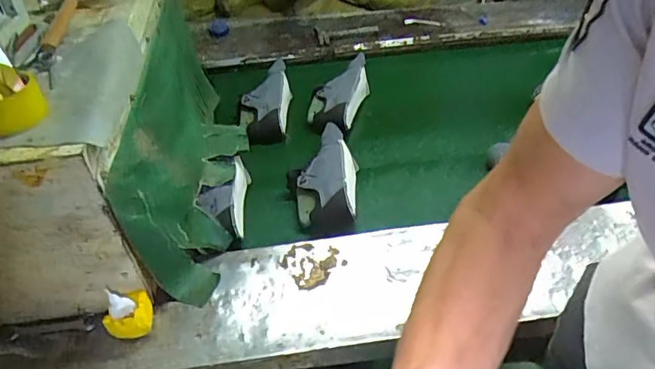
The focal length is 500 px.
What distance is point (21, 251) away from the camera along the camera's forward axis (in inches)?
29.16

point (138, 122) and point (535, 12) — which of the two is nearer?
point (138, 122)

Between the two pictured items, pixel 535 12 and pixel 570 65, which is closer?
pixel 570 65

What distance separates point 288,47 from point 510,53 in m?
0.668

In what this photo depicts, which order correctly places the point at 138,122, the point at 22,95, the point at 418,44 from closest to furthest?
the point at 22,95 → the point at 138,122 → the point at 418,44

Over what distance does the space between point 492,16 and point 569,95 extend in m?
1.429

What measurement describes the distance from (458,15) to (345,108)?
2.108 ft

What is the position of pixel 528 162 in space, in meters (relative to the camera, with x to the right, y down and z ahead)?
(0.151, -0.017, 0.374)

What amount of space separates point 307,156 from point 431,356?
885mm

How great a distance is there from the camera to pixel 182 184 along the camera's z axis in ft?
3.130

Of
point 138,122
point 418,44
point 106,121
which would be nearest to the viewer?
point 106,121

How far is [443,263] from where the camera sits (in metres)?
0.403

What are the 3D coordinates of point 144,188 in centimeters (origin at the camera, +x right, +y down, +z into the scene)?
(-30.4, 0.7, 82.9)

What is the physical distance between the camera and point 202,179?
1004 millimetres

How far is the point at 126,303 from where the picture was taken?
0.810m

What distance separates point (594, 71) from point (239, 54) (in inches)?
52.35

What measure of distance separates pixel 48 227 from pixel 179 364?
0.290 metres

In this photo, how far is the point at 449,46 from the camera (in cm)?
150.7

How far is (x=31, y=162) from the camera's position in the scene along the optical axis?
64.3 centimetres

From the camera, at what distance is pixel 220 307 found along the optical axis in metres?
0.862

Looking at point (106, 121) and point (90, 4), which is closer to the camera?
point (106, 121)

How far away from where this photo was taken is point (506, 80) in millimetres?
1449

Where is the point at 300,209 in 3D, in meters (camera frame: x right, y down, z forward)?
(-0.058, 0.053, 1.044)
